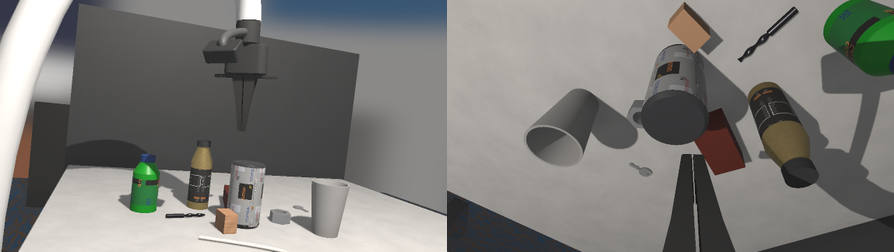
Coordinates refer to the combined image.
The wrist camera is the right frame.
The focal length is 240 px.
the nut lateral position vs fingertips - 7.5 centimeters left.
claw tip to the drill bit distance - 19.9 centimeters.
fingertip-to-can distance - 6.2 centimeters.
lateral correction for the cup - Left.
